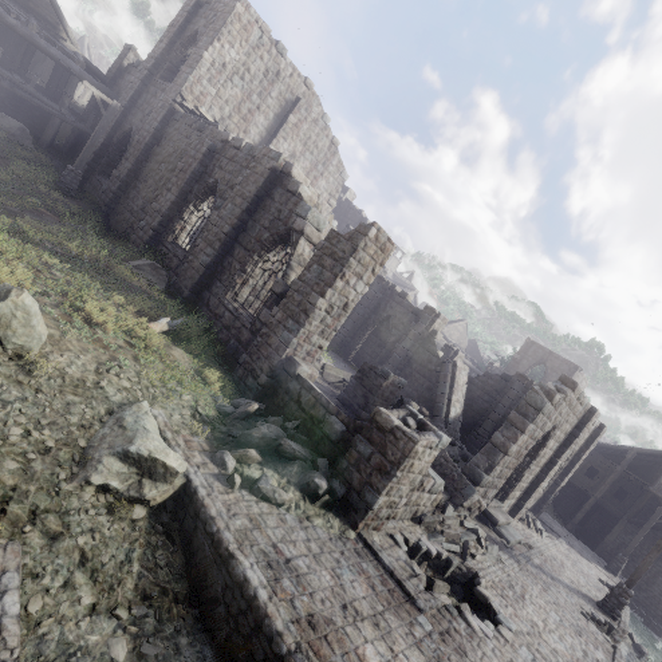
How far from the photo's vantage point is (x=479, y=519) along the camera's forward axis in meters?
16.0

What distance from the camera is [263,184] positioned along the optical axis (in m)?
15.1

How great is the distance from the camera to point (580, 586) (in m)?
16.2

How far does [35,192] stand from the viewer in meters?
18.7

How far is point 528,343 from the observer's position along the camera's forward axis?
4293 cm

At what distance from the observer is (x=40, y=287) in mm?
9453

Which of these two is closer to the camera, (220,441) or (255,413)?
(220,441)

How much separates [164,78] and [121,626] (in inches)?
1034

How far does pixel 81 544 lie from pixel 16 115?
28882 millimetres

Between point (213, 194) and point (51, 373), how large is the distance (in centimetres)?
1218

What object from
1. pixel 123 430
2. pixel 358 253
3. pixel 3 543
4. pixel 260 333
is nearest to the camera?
pixel 3 543

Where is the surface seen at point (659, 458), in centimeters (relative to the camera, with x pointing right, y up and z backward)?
(2575, -1001, -3071)

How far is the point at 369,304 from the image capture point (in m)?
29.1

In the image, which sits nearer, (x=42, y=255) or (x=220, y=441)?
(x=220, y=441)

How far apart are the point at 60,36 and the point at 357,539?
3026cm

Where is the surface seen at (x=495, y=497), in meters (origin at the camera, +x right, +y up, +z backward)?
(7.19, -7.28, -17.68)

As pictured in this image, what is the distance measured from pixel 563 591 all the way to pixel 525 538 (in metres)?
3.72

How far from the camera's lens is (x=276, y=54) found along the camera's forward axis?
76.8ft

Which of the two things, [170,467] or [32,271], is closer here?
[170,467]

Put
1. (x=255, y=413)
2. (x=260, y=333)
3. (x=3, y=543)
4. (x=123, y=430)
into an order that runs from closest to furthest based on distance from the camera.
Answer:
1. (x=3, y=543)
2. (x=123, y=430)
3. (x=255, y=413)
4. (x=260, y=333)

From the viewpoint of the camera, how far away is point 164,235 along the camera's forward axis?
1856 cm

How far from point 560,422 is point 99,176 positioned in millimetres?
26002

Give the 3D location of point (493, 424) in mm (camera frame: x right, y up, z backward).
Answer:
(10452, -5973, -26161)
